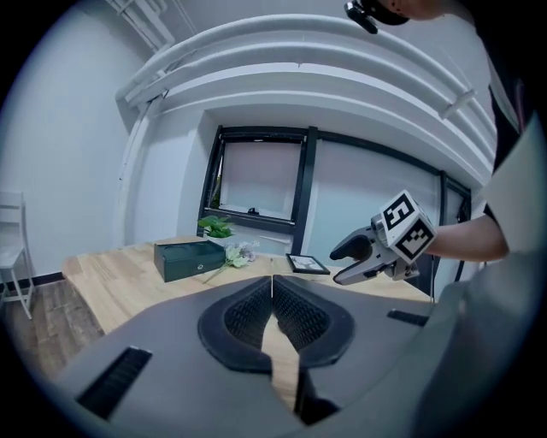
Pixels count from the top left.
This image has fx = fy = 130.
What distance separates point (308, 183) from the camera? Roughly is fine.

Maybe 101 cm.

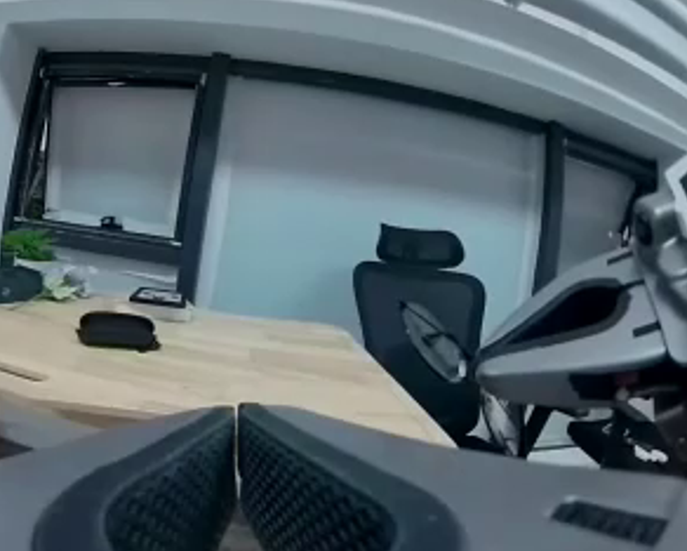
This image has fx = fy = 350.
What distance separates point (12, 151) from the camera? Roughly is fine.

Maybe 109 cm.

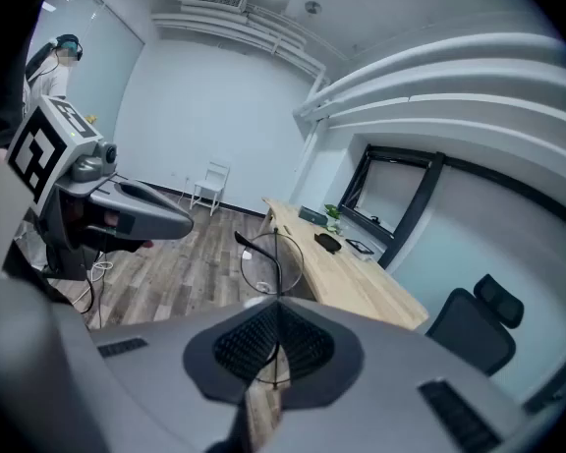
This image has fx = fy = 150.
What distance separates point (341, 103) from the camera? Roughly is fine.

Maybe 127 cm.

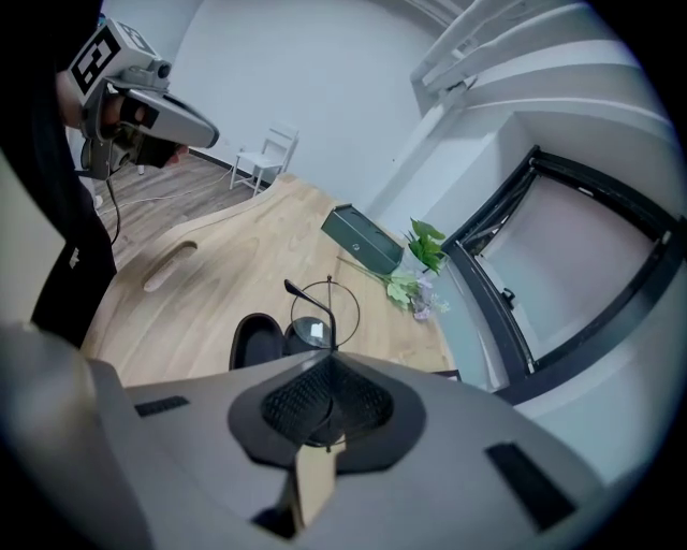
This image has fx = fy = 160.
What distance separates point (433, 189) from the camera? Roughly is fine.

Maybe 92 cm.

